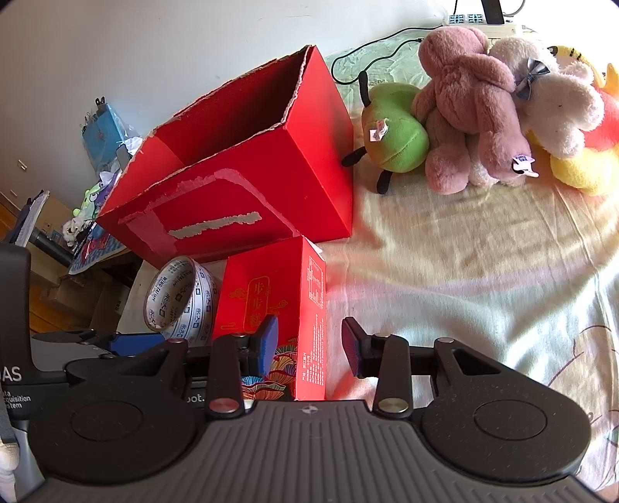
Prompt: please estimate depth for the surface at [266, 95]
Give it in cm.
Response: 33.8 cm from the camera.

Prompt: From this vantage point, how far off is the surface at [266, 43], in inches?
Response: Roughly 22.9 in from the viewpoint.

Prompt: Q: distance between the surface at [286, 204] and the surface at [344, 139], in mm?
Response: Estimated: 124 mm.

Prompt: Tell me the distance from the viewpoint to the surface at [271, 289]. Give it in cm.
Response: Maybe 22.0 cm.

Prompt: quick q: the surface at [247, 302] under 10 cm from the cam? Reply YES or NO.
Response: NO

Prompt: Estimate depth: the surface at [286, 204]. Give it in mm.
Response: The camera is 239 mm from the surface at [286, 204].

